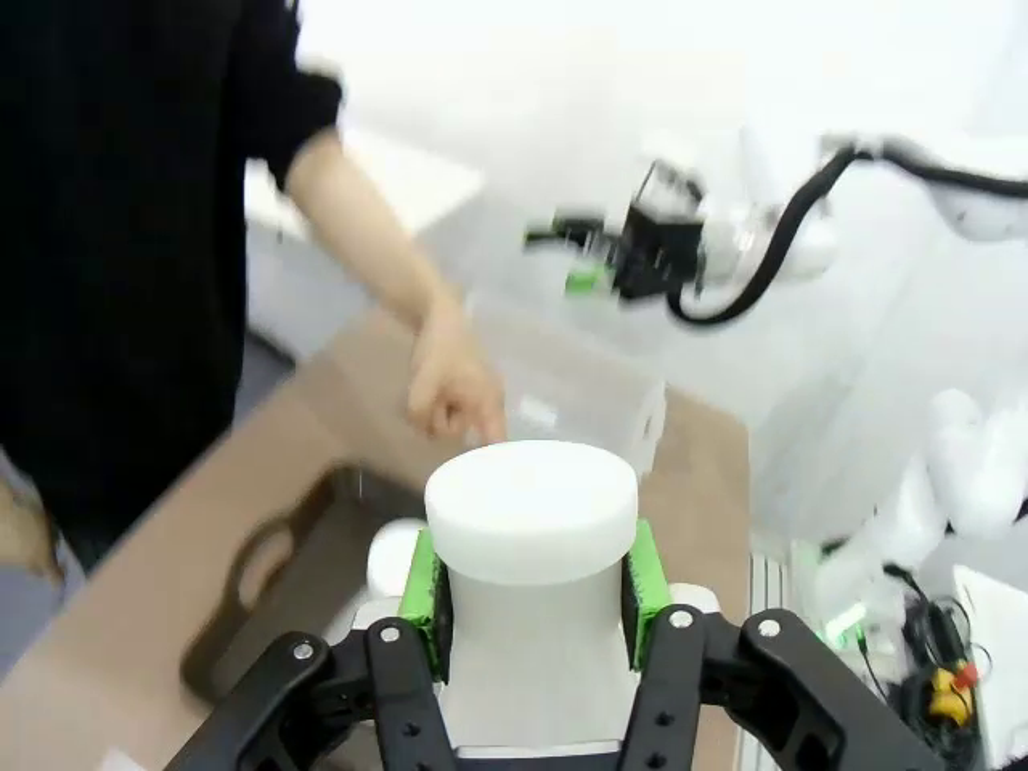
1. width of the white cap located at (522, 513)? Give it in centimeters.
4.6 centimeters.
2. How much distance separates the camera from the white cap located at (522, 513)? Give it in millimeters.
119 millimeters.
